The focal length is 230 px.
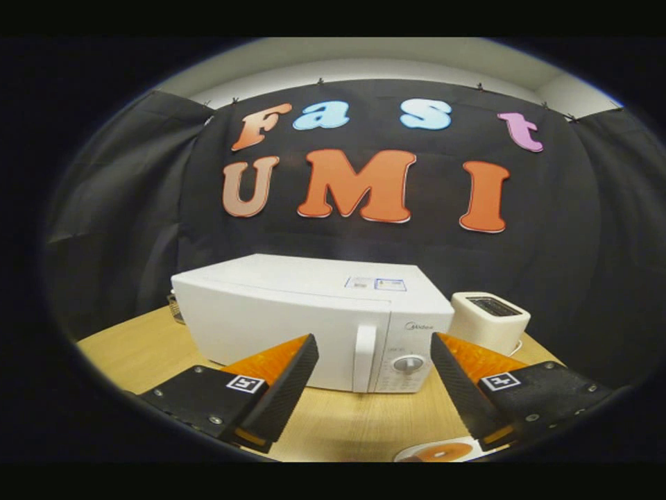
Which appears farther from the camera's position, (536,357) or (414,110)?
(414,110)

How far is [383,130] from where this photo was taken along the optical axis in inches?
26.13

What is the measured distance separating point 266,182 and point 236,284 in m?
0.616

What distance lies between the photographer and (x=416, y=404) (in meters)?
0.270

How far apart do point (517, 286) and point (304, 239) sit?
30.00 inches

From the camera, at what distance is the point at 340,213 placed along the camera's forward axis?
0.722 m

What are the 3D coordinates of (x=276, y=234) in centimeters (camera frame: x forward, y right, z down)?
(80.0, -20.5, -6.4)

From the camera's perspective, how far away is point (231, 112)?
857 mm

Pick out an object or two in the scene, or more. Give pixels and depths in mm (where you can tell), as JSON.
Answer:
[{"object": "wooden table", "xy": [132, 351]}, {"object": "white microwave", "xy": [300, 316], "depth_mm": 259}, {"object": "small white toaster", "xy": [488, 321], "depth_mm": 315}]

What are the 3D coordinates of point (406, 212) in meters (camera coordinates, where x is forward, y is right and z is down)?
(0.663, 0.221, -0.133)

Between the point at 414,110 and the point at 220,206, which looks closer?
the point at 414,110

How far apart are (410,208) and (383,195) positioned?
95 mm

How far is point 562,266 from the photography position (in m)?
0.501

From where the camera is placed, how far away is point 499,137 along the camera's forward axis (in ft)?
1.801

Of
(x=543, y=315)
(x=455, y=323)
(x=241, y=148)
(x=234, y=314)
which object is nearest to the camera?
(x=234, y=314)

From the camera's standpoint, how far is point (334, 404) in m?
0.285

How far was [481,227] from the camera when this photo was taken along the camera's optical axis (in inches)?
23.58

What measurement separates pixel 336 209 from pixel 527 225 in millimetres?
652
